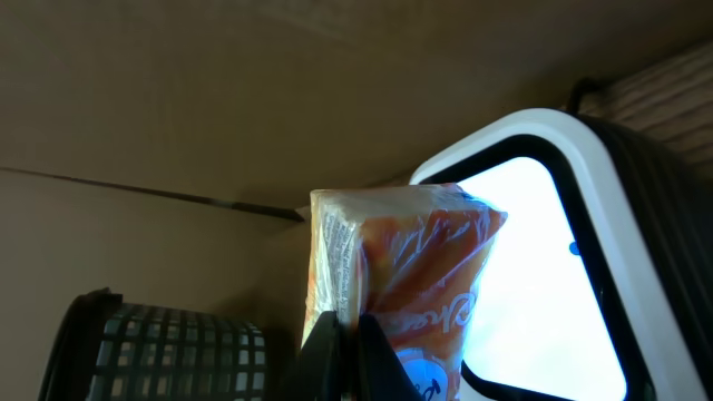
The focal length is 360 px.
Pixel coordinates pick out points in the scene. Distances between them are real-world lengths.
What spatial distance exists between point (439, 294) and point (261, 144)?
26.7cm

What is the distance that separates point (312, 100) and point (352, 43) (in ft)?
0.22

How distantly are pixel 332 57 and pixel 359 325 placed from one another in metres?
0.14

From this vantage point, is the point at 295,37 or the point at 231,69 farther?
the point at 231,69

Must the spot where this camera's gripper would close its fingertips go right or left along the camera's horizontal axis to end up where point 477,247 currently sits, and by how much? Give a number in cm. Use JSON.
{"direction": "right", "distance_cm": 3.2}

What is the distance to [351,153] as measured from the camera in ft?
1.07

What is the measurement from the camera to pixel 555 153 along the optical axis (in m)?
0.10

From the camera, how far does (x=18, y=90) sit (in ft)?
0.84

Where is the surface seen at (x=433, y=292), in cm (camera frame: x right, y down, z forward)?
(2.1, 2.4, 9.3)

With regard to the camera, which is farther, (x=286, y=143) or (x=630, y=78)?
(x=286, y=143)

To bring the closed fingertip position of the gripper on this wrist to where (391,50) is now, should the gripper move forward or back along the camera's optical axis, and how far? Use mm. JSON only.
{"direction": "forward", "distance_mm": 80}

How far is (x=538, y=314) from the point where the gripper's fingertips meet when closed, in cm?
6.0

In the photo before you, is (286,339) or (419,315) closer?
(419,315)

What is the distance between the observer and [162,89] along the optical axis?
0.24 m

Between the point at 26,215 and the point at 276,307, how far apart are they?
0.53 m

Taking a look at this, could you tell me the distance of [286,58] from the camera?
0.621ft

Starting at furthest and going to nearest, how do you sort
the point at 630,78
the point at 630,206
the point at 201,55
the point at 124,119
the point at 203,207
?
the point at 203,207, the point at 124,119, the point at 201,55, the point at 630,78, the point at 630,206

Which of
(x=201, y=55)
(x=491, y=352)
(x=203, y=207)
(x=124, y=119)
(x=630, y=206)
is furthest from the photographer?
(x=203, y=207)

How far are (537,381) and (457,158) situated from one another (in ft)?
0.25

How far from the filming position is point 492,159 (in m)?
0.12

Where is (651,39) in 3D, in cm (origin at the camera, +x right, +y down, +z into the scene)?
(12.4, -6.7, 14.9)

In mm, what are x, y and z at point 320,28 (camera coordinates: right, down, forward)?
(-15, -78, 164)

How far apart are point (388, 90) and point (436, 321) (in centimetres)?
15.3

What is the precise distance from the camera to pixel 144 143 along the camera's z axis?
0.35 meters

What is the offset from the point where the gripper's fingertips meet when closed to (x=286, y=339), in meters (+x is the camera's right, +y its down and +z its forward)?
(-0.104, 0.184, 0.470)

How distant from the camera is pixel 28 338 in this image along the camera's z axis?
0.66 meters

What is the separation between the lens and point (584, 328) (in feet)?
0.32
